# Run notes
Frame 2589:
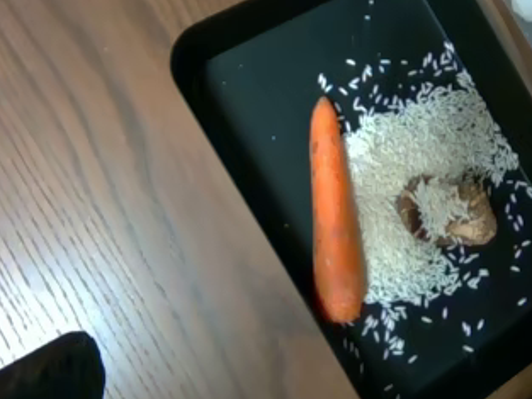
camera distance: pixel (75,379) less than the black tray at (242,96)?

yep

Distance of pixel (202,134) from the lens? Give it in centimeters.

Roughly 33.7 cm from the viewpoint.

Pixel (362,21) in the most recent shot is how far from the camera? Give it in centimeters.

Roughly 35.4 cm.

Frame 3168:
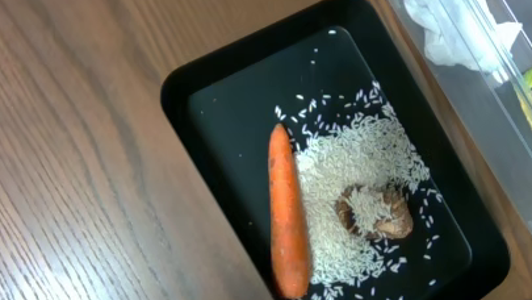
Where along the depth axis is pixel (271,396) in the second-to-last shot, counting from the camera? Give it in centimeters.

The depth is 34.6 cm.

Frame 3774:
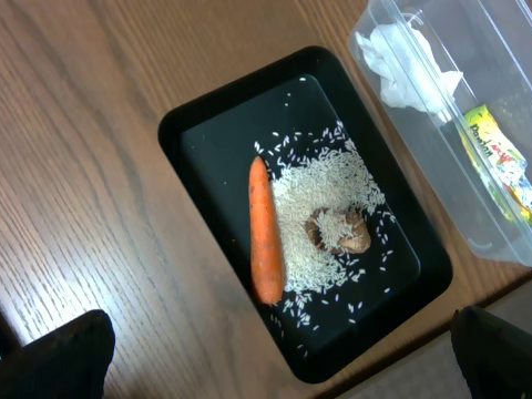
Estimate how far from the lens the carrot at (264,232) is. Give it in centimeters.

Estimated at 33.1 cm.

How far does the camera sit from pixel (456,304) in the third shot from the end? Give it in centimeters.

Close to 34.9 cm.

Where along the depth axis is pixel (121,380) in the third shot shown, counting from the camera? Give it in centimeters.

It's roughly 31.9 cm from the lens.

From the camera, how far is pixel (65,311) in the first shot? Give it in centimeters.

I'd estimate 34.3 cm.

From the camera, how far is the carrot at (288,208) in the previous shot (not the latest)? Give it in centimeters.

I'd estimate 33.0 cm.

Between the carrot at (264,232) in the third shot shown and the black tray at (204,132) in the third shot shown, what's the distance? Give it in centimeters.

About 11.3 cm.

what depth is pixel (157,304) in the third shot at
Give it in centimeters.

Around 33.1 cm.

